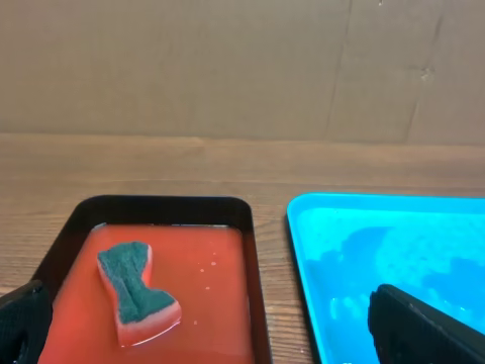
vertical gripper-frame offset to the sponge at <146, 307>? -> About 12.8 cm down.
